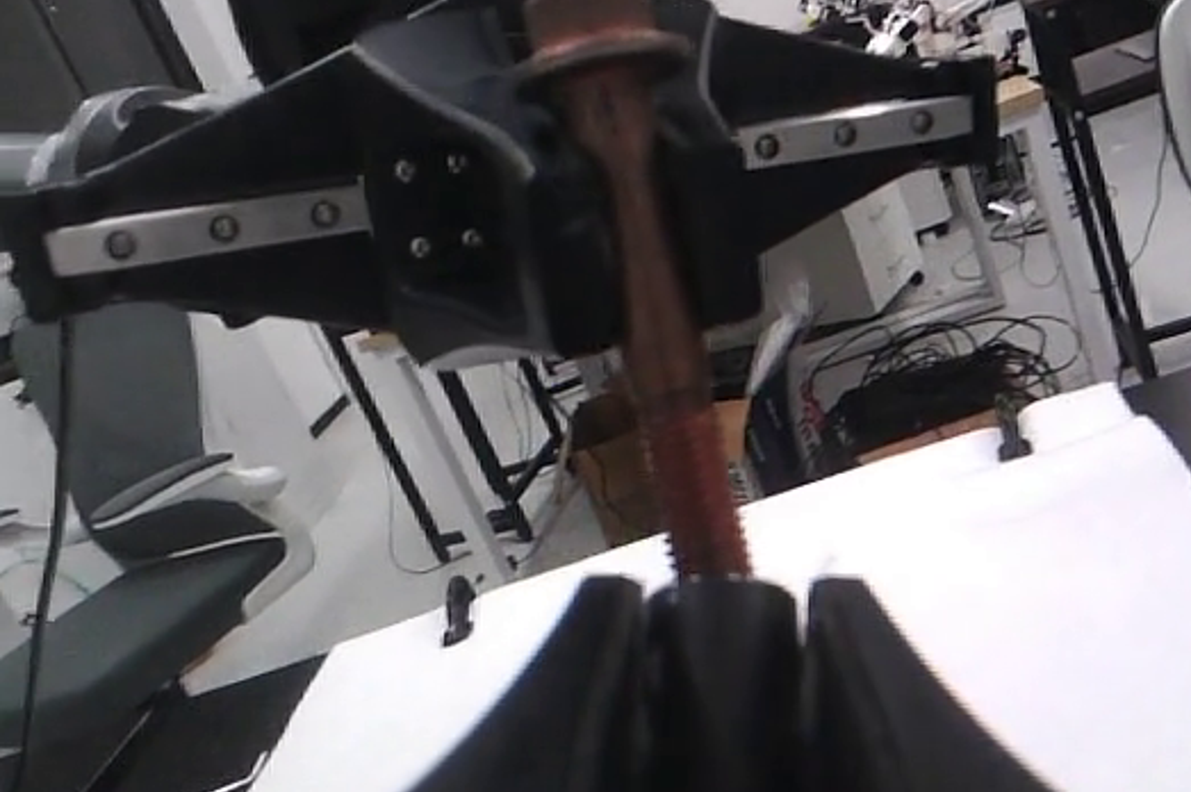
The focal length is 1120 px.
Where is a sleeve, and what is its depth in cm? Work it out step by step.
Pixel: (725, 770)
Edges: (647, 757), (802, 757)
Size in the image = 802 - 647 = 155 px
Physical size: about 1.5 cm
Distance = focal length * physical size / size in the image = 1120 * 1.5 / 155 = 10.8 cm
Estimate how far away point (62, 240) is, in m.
0.176
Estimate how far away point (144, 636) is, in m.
1.887
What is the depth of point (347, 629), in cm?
265.8
